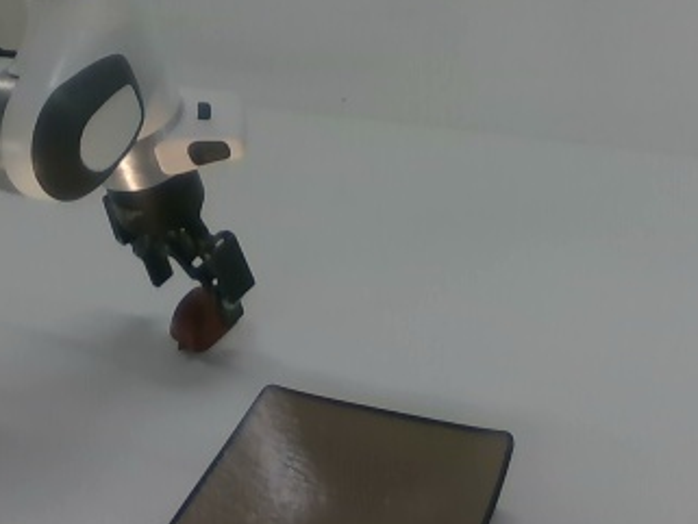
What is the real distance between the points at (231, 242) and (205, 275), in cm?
4.7
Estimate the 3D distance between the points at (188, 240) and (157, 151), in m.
0.101
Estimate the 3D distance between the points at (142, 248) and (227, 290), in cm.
9.9
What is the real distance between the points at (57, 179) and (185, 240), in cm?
19.5
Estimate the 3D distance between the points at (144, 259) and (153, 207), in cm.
13.2
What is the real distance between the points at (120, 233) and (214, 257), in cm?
13.6
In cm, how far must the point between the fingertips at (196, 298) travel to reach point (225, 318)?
5.2
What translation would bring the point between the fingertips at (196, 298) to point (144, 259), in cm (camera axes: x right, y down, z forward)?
-4.6, -3.4, -0.1
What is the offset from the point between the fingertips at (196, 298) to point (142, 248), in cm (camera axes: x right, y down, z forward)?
-4.4, -4.6, -3.3
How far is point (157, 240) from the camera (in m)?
1.109
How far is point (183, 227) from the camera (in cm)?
106.3
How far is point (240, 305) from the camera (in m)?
1.117
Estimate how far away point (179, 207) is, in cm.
105.1
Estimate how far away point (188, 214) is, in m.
1.060
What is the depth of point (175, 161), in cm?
101.1
